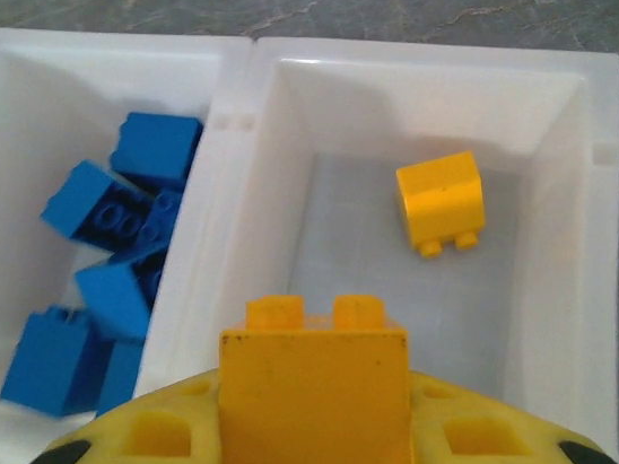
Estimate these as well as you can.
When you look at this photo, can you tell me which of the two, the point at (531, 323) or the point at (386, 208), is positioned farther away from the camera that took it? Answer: point at (386, 208)
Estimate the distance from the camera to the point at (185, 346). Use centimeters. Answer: 13.3
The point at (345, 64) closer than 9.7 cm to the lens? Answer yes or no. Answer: no
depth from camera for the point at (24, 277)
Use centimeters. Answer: 21.0
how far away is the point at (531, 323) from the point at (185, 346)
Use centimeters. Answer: 11.8
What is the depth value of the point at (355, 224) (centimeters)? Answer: 21.2
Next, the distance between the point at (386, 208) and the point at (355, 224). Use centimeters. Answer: 1.7
